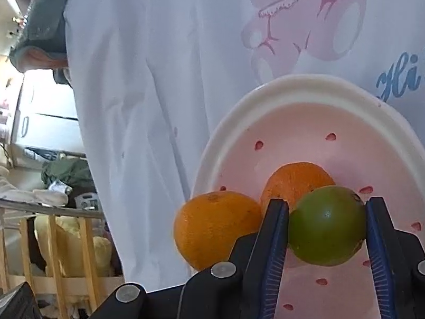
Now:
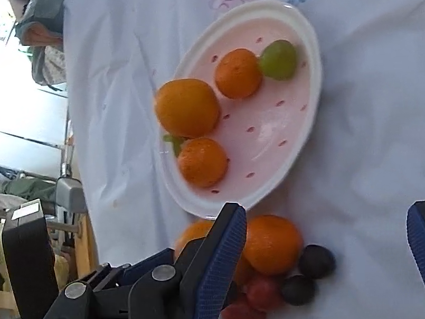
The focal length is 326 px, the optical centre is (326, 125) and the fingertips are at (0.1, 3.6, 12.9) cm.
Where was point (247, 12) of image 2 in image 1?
[304, 90]
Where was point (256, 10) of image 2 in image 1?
[318, 90]
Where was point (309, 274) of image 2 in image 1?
out of view
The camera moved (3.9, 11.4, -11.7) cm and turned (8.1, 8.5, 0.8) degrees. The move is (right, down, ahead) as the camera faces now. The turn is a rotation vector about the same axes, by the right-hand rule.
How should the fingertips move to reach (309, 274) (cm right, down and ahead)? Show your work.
In image 1: out of view, so can't triangulate
Depth by eye ≈ 19.7 cm
Right of the camera ≈ -1.2 cm
Down from the camera ≈ 9.7 cm
From the fingertips = (right, down, depth) − fingertips = (-1.2, 9.7, 19.7) − (0.1, 3.6, 12.9) = (-1.3, 6.1, 6.8) cm
Is that point where the fingertips would close? no
